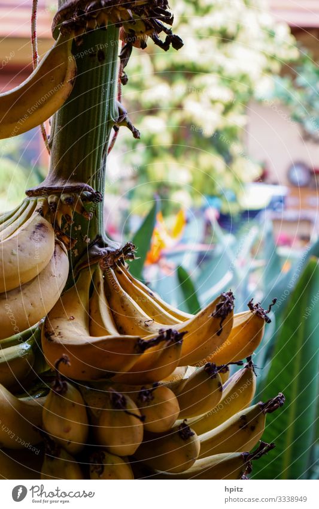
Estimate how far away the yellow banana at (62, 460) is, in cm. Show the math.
Edges: (40, 475), (83, 475)
True span ≈ 3.3 cm
Span in pixels = 83 - 40 = 43 px
Focal length ≈ 520 px
Depth = focal length * true span / span in pixels = 520 * 3.3 / 43 = 39.9 cm
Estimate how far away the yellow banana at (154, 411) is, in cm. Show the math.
Edges: (151, 386), (166, 431)
True span ≈ 3.6 cm
Span in pixels = sqrt((166 - 151)^2 + (431 - 386)^2) = 47 px
Depth = focal length * true span / span in pixels = 520 * 3.6 / 47 = 39.8 cm
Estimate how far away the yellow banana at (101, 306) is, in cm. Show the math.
Edges: (97, 265), (116, 335)
True span ≈ 6.5 cm
Span in pixels = sqrt((116 - 97)^2 + (335 - 265)^2) = 73 px
Depth = focal length * true span / span in pixels = 520 * 6.5 / 73 = 46.3 cm
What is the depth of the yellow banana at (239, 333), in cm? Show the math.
Edges: (258, 307), (224, 364)
True span ≈ 6.2 cm
Span in pixels = sqrt((258 - 224)^2 + (364 - 307)^2) = 66 px
Depth = focal length * true span / span in pixels = 520 * 6.2 / 66 = 48.8 cm
